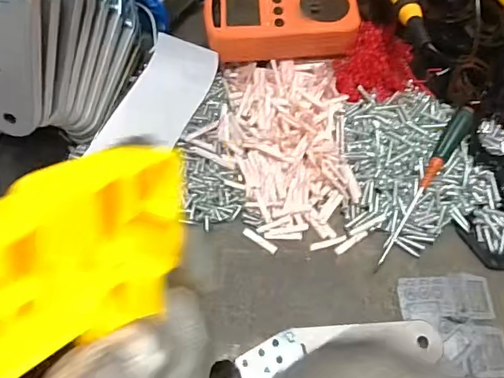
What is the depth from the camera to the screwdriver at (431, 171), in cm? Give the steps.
Edge pixels: (473, 105), (376, 266)
True span parallel to the image plane ≈ 14.8 cm
Span in the image = √((473 - 376)² + (266 - 105)²) = 188 px
Focal length ≈ 460 px
Depth = focal length · true span / span in the image = 460 · 14.8 / 188 = 36.2 cm
